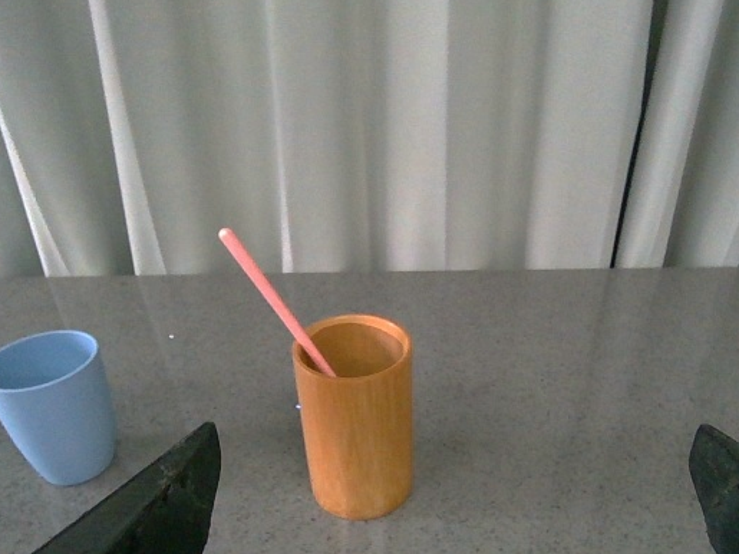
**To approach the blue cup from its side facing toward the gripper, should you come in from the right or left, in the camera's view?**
right

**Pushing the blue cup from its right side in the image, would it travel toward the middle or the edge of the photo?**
the edge

